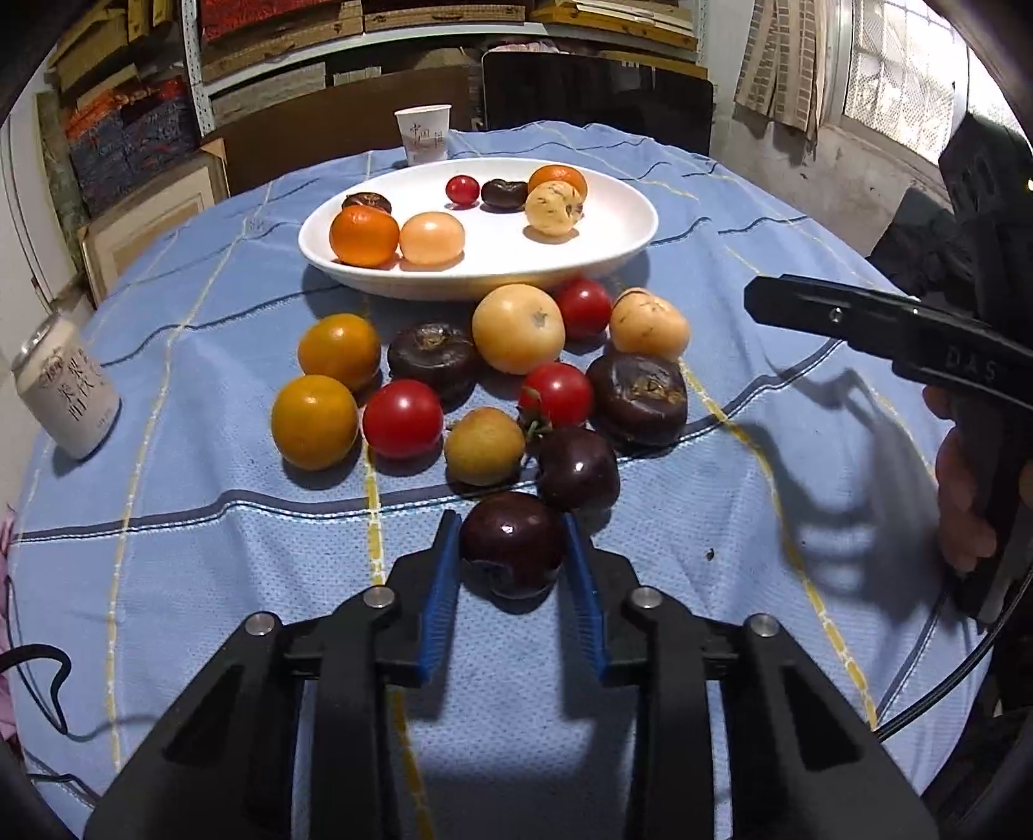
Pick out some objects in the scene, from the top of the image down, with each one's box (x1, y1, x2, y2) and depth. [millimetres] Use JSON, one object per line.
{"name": "white paper cup", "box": [395, 104, 451, 165], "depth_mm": 381}
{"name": "white oval plate", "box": [298, 158, 659, 300], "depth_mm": 268}
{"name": "pale orange round fruit", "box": [527, 164, 588, 200], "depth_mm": 260}
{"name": "red cherry tomato", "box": [445, 175, 480, 207], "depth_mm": 285}
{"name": "yellow-brown round fruit", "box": [525, 180, 583, 236], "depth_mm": 237}
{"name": "pale orange round fruit", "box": [329, 205, 400, 268], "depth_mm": 208}
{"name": "red cherry tomato", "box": [555, 277, 613, 341], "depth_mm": 183}
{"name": "yellow-brown round fruit", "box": [471, 284, 566, 375], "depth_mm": 162}
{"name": "yellow-brown round fruit", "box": [609, 288, 691, 361], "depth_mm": 166}
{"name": "pale orange round fruit", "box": [297, 313, 381, 392], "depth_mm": 158}
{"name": "red cherry tomato", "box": [518, 362, 593, 428], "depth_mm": 147}
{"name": "pale orange round fruit", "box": [271, 375, 358, 470], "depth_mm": 134}
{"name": "red cherry tomato", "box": [362, 379, 444, 459], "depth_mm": 142}
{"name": "yellow-brown round fruit", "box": [444, 407, 525, 487], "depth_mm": 137}
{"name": "brown water chestnut", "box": [460, 492, 565, 600], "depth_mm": 110}

